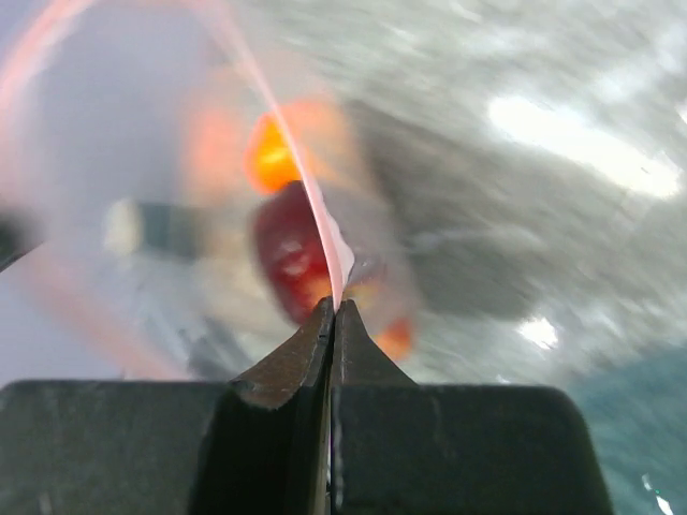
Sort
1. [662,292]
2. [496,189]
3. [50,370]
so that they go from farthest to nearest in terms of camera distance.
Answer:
[50,370], [496,189], [662,292]

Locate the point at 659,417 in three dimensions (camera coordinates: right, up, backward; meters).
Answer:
(0.188, -0.099, -0.255)

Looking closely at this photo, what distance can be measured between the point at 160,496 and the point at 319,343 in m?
0.072

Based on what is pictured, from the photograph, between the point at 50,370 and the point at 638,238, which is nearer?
the point at 638,238

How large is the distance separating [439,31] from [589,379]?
0.289m

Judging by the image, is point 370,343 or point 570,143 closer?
point 370,343

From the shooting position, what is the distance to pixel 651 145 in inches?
10.00

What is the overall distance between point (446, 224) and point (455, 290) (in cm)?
5.4

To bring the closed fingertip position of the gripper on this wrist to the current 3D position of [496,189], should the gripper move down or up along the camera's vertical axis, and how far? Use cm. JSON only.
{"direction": "up", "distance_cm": 6.8}

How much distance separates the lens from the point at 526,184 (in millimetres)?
303

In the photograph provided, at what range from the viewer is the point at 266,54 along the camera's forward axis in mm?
488

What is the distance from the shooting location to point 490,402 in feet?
0.107

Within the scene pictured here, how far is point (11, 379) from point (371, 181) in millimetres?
650

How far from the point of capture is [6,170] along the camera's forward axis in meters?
0.526

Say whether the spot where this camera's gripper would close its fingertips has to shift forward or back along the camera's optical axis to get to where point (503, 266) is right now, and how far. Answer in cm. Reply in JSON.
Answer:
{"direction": "forward", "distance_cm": 16.7}

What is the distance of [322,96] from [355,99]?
0.045 m

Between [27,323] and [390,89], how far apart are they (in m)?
0.633

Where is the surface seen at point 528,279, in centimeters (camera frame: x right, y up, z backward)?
(12.8, -1.8, -30.4)

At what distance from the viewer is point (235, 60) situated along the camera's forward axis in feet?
1.687

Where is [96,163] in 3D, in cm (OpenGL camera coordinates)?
(-36.1, 12.9, -58.8)

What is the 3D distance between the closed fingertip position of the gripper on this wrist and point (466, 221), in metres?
0.214

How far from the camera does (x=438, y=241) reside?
351 mm

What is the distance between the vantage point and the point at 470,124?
330 millimetres

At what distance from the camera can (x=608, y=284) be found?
0.271 meters

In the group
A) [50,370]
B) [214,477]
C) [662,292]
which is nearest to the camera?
[214,477]

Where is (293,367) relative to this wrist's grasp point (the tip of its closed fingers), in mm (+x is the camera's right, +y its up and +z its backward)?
(-7, -4, 64)

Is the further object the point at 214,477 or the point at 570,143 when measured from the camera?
the point at 570,143
